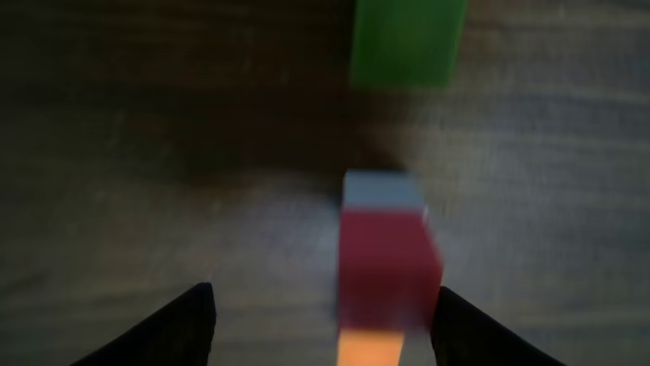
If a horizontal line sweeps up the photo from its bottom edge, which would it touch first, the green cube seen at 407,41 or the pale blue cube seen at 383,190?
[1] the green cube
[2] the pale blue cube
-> [2]
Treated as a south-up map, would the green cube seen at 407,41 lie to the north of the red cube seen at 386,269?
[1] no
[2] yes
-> [1]
